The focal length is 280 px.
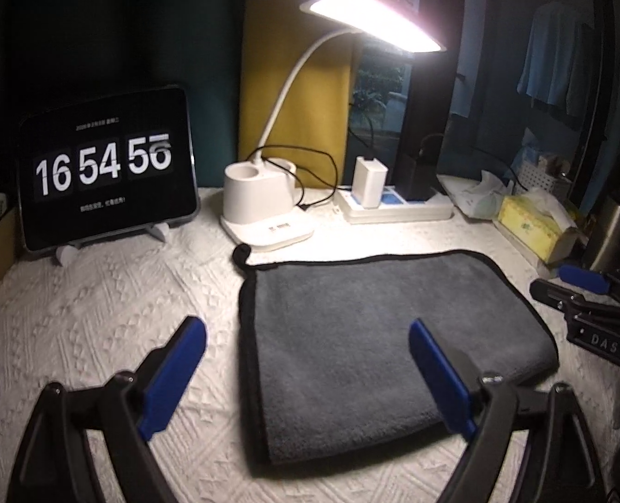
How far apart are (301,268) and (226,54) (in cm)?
28.6

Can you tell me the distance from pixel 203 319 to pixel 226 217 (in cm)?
14.8

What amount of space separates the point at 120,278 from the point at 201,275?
0.089 m

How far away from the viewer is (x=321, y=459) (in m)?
0.144

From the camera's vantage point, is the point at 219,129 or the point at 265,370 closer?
the point at 265,370

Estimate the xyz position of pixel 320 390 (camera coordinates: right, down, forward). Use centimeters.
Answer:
(0.7, 9.1, 17.0)

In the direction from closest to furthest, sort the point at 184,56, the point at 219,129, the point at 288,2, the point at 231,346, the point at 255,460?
1. the point at 255,460
2. the point at 231,346
3. the point at 288,2
4. the point at 184,56
5. the point at 219,129

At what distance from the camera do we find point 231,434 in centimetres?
15.1

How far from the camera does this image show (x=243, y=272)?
0.275 metres

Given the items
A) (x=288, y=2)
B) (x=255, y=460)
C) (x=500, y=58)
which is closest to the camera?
(x=255, y=460)

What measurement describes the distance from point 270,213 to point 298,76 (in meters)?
0.173

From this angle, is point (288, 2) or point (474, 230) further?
point (474, 230)

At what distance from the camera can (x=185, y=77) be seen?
29.2cm

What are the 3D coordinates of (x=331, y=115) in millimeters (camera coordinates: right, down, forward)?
(29, -175, 335)

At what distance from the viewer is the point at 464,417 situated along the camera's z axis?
0.205 feet

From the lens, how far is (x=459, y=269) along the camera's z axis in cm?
30.1

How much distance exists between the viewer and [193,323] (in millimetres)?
102

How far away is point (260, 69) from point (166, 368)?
338mm

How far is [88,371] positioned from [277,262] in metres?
0.208

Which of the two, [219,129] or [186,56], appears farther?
[219,129]

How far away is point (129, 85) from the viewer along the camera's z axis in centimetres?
27.1

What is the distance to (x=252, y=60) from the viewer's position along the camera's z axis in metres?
0.285

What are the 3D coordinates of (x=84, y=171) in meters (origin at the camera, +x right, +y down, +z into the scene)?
(-0.271, -0.095, 0.250)
